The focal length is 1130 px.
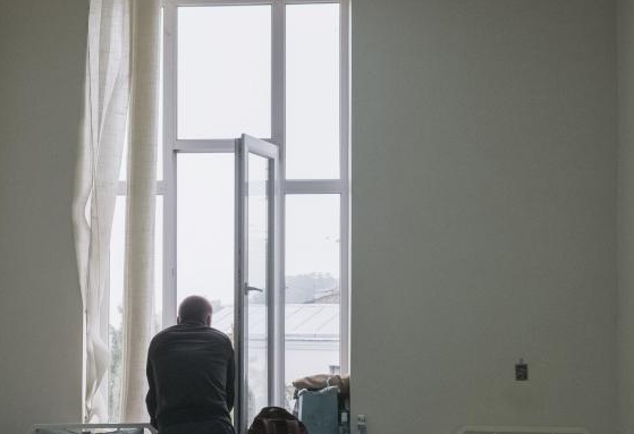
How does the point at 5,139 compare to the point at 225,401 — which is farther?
the point at 5,139

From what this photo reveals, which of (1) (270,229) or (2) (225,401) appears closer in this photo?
(2) (225,401)

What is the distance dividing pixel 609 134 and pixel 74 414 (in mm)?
3278

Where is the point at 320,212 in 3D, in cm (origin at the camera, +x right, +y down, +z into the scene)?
(2, -2, 662)

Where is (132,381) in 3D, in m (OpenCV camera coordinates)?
(-1.04, 0.92, 6.24)

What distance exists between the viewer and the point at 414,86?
6304 millimetres

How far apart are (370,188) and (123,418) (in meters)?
1.87

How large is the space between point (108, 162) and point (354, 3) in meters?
1.61

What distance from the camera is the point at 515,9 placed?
634 centimetres

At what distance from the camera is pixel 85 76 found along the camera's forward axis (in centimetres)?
635

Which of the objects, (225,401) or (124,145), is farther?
(124,145)

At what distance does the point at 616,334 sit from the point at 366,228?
1443 millimetres

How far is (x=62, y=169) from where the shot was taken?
248 inches

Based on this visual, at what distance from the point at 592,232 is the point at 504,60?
1.05 metres

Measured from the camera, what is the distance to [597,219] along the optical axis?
244 inches

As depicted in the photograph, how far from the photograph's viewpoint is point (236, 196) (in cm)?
603

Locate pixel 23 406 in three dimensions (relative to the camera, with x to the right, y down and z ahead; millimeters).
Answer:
(-1632, 1048, 6123)

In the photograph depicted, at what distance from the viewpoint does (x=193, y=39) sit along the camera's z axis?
6.73 m

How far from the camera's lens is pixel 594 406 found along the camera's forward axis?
6.09m

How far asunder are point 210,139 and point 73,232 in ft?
3.25

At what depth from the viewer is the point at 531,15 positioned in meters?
6.33
